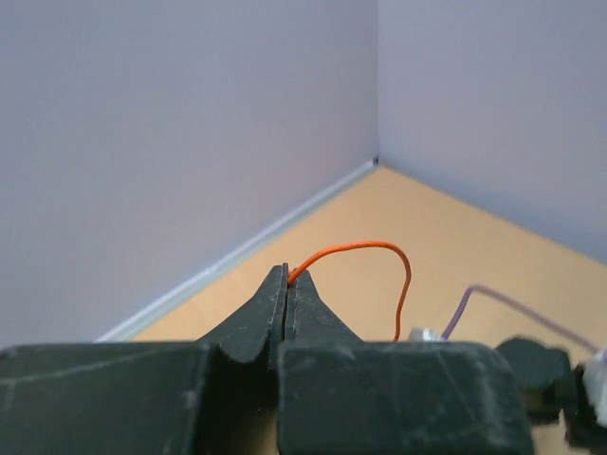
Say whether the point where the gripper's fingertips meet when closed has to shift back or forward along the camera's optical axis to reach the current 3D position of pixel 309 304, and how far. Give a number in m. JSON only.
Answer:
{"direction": "back", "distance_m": 0.049}

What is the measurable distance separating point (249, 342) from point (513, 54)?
0.75 meters

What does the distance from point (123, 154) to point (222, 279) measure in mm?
322

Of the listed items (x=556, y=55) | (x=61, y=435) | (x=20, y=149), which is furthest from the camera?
(x=556, y=55)

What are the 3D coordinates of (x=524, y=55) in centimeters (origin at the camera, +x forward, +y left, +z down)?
(62.4, -37.2, -30.2)

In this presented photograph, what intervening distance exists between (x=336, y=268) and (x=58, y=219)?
495 mm

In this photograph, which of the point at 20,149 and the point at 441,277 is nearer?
the point at 20,149

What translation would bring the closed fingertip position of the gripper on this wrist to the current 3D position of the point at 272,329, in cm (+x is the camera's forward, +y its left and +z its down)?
(-6.6, 0.2, 0.6)

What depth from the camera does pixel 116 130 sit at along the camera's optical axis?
56.2 cm

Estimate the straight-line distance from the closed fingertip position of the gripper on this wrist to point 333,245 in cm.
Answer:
67.0

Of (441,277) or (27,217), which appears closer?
(27,217)

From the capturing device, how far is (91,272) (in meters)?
0.65

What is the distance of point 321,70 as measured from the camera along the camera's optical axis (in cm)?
76.8

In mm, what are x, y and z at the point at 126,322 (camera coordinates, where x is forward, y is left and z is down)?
(738, 360, 180)

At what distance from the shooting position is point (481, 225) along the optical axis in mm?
796

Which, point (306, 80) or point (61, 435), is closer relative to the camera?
point (61, 435)

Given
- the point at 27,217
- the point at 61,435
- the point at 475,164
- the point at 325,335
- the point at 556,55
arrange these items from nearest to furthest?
the point at 61,435
the point at 325,335
the point at 27,217
the point at 556,55
the point at 475,164

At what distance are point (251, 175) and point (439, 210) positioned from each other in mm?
428

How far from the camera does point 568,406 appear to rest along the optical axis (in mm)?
378

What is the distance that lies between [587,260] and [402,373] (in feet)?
2.77

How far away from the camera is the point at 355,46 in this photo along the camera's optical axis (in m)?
0.80

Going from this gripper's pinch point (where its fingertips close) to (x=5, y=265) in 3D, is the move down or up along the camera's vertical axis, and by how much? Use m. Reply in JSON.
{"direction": "down", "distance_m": 0.033}

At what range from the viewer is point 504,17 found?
61.7 cm

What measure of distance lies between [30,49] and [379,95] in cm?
70.5

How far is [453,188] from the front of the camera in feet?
2.93

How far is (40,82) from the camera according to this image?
47.4cm

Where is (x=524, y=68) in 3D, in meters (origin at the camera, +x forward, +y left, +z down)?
(0.635, -0.378, -0.284)
